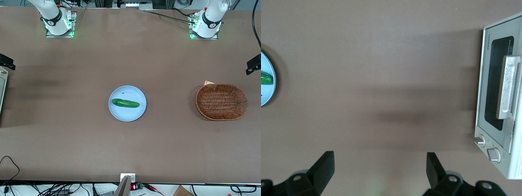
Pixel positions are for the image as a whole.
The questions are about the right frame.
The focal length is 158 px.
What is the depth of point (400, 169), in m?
0.598
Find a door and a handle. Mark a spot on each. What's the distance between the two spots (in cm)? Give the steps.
Door: pixel (494, 94), depth: about 40.5 cm
Handle: pixel (510, 88), depth: about 32.2 cm
Difference in the image plane: about 2.3 cm
Depth difference = 40.5 - 32.2 = 8.3 cm
Total distance = sqrt(difference in the image plane^2 + depth difference^2) = sqrt(2.3^2 + 8.3^2) = 8.6 cm
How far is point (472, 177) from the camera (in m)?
0.597
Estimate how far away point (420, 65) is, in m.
0.504
